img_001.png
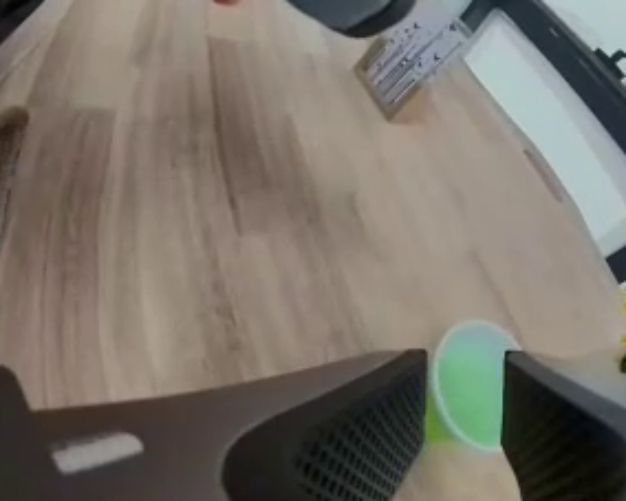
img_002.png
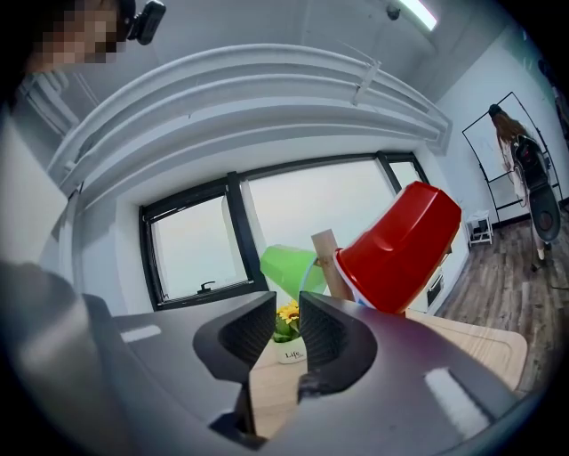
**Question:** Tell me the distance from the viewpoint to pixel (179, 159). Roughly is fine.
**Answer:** about 720 mm

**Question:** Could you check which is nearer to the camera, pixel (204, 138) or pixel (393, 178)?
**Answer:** pixel (204, 138)

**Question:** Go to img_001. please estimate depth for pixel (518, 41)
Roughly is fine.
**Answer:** about 743 mm

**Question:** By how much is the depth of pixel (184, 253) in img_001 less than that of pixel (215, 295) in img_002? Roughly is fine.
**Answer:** 615 mm

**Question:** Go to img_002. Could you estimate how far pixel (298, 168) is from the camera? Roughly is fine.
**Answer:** about 1189 mm

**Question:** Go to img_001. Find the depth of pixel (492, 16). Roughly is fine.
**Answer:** about 809 mm

